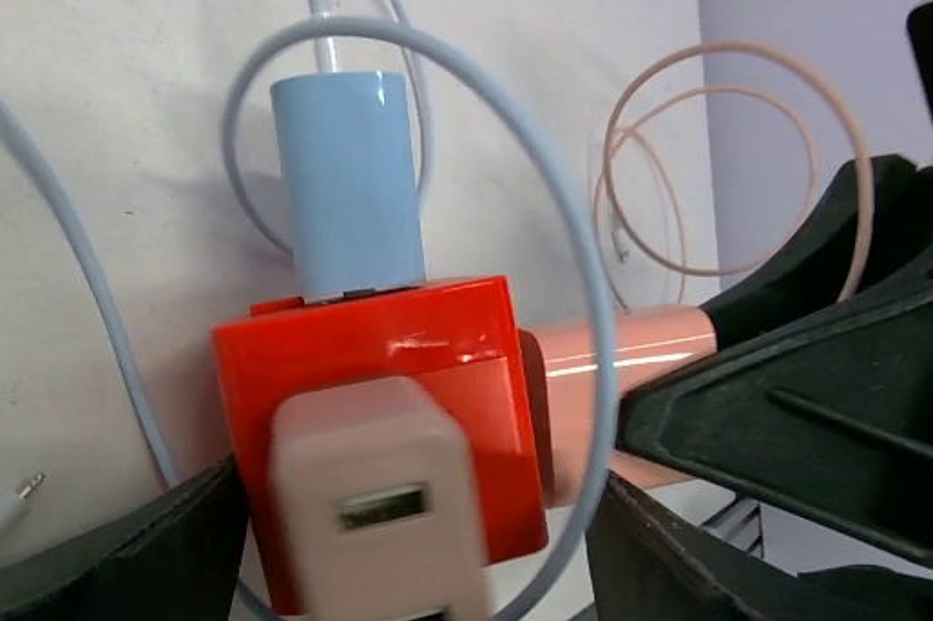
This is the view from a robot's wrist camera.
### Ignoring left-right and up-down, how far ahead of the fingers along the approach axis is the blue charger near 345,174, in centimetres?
3.4 centimetres or so.

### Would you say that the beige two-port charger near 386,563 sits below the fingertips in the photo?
Yes.

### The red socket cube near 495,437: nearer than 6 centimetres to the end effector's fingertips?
Yes

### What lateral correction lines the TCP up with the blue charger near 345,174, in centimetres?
Should be 1.3 centimetres to the left.

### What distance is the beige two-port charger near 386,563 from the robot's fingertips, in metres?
roughly 0.050 metres

